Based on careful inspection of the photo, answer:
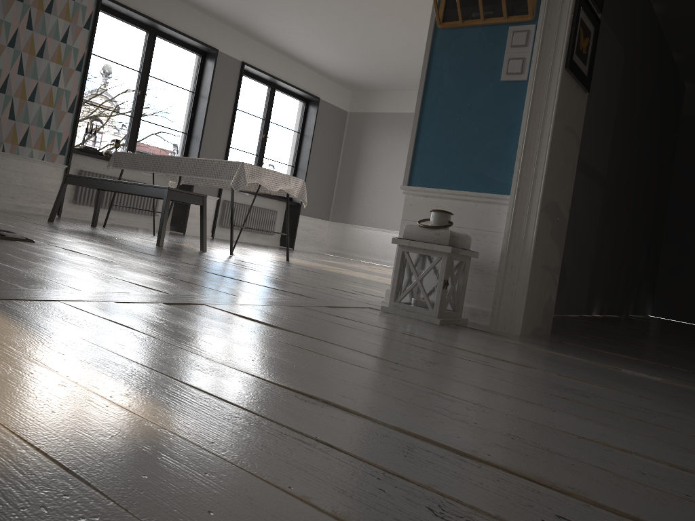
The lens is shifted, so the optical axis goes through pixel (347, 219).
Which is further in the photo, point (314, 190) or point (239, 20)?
point (314, 190)

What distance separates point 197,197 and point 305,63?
540 cm

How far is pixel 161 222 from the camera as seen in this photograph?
4.55m

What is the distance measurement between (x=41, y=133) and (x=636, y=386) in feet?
21.6

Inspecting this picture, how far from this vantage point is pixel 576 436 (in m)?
1.06

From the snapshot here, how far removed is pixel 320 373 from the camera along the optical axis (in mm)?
1195

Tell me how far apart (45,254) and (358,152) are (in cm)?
840

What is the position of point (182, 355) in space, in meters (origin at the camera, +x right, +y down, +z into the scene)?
(-0.32, 0.26, 1.16)

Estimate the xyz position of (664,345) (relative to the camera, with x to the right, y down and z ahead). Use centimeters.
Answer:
(177, 71, 336)

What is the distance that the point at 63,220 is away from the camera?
20.7 feet

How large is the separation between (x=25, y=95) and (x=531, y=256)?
5.92 metres

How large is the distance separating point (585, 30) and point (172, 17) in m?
6.29

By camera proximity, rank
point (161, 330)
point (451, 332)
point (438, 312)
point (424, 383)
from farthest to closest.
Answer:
point (438, 312) > point (451, 332) > point (161, 330) > point (424, 383)

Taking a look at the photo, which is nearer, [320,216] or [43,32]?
[43,32]

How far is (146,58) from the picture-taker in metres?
7.76

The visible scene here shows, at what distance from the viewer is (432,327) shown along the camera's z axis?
2.32 metres

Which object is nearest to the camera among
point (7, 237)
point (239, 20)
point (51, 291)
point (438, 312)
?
point (51, 291)

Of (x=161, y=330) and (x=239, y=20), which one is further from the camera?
(x=239, y=20)

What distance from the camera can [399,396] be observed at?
1.13m

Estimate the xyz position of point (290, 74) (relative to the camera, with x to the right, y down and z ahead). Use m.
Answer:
(-0.91, -2.32, 9.64)

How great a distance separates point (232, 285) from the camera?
259 cm

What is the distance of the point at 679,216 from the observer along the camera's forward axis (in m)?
7.63

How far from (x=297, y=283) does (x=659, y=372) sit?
1.83 metres
